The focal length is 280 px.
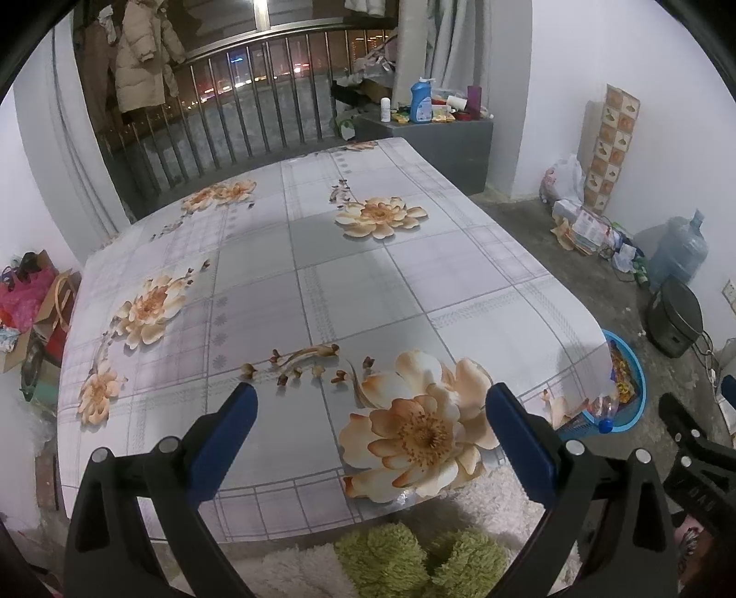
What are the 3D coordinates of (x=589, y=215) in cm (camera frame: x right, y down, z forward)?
(105.0, -44.3, 97.4)

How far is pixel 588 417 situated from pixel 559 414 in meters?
0.362

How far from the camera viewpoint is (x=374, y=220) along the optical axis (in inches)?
13.20

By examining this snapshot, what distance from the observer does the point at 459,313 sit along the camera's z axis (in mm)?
237

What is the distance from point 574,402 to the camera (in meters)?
0.178

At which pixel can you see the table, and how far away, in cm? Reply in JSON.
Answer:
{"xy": [350, 276], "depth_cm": 27.5}

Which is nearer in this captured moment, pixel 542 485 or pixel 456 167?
pixel 542 485

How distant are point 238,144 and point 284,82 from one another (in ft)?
2.058

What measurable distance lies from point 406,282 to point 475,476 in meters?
0.180

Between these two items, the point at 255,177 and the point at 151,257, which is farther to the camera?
the point at 255,177

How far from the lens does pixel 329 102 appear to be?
1.828 m

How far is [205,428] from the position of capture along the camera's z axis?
0.070 meters

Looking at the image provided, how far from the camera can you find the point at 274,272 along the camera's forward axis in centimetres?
28.6

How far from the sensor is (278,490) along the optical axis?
0.492 feet

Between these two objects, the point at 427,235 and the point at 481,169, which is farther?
the point at 481,169

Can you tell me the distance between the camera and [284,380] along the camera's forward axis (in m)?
0.204

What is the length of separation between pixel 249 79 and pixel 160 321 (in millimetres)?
2241

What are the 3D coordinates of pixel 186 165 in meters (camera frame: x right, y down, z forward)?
(-1.506, -1.197, 1.782)
